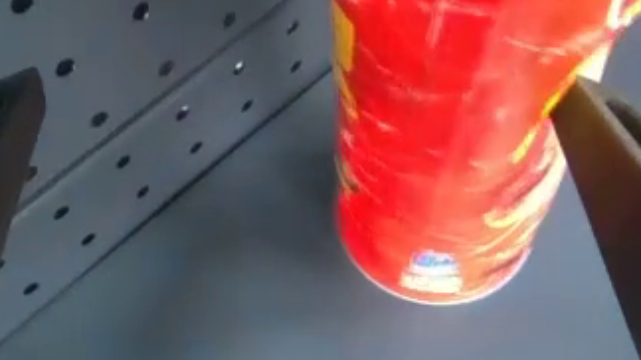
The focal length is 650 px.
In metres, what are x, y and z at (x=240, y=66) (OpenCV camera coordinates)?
(-0.027, -0.039, 0.221)

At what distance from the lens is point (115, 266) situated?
23.0 cm

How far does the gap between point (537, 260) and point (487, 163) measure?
0.355ft

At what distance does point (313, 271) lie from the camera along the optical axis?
0.23 meters

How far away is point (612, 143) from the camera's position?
0.11 meters

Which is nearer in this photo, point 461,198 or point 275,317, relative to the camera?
point 461,198

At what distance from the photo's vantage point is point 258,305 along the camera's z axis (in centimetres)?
22.2

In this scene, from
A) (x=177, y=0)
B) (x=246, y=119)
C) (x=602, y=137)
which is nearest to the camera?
(x=602, y=137)

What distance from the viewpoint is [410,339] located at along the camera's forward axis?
0.22m

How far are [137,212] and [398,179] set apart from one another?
0.12 meters

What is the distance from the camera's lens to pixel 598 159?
0.11 metres

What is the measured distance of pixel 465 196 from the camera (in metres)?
0.14

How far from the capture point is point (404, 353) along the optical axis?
0.700 ft

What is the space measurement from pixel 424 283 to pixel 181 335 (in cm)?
8.4

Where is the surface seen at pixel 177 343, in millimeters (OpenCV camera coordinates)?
(-48, 54, 216)

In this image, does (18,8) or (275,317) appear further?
(275,317)

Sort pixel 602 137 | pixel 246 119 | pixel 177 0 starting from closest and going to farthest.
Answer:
pixel 602 137 < pixel 177 0 < pixel 246 119

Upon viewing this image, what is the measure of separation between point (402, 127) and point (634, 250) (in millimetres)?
44

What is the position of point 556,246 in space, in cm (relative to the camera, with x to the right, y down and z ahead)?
(7.9, 2.2, 23.2)

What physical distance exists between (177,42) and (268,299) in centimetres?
9.2

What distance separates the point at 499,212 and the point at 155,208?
0.13 m

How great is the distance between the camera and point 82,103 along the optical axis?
17.3 centimetres

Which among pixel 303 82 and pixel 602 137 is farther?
pixel 303 82
